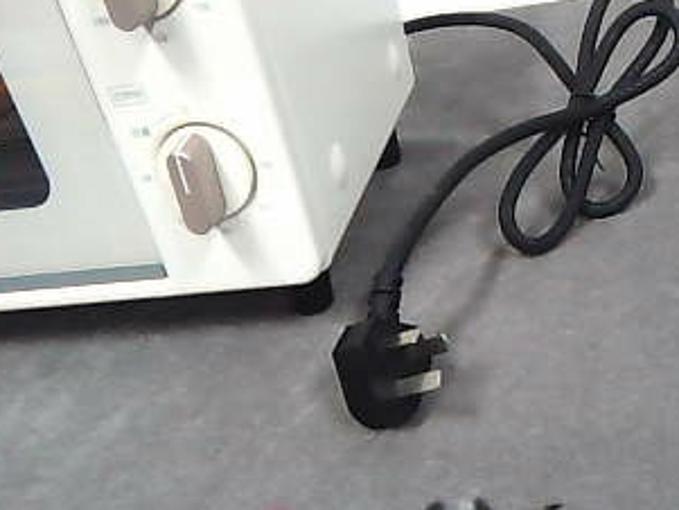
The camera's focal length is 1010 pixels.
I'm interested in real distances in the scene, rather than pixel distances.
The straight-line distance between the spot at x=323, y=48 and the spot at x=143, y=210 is 9.8 centimetres.
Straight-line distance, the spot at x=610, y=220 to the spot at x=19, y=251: 25.1 centimetres.
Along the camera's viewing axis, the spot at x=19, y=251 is 43.2 centimetres out.
